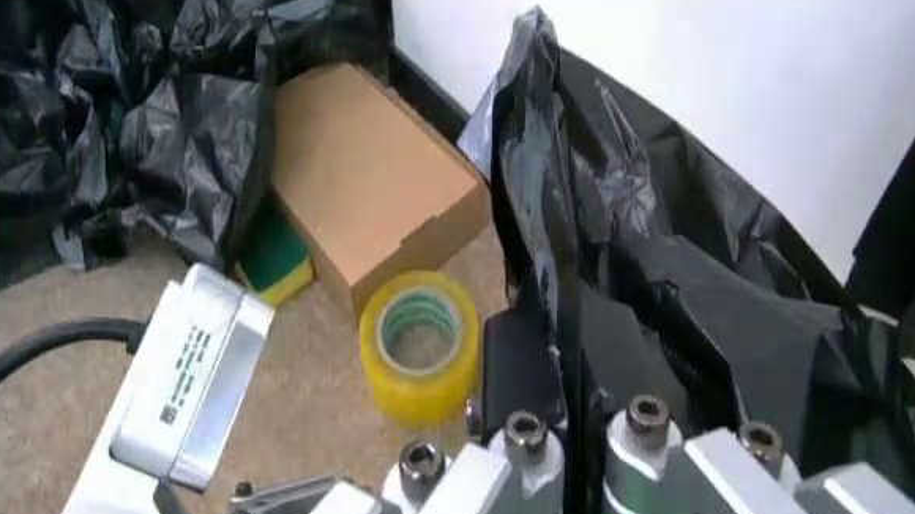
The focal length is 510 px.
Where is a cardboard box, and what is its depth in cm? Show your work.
Pixel: (382, 199)
Opposite edges: (292, 219), (432, 130)
Span in the image = sqrt((432 - 292)^2 + (219 - 130)^2) = 166 px
Real span ≈ 19.2 cm
Distance = focal length * real span / span in the image = 510 * 19.2 / 166 = 59.0 cm
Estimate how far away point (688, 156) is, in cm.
17.4
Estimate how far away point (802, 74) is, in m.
0.365
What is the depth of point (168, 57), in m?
0.674
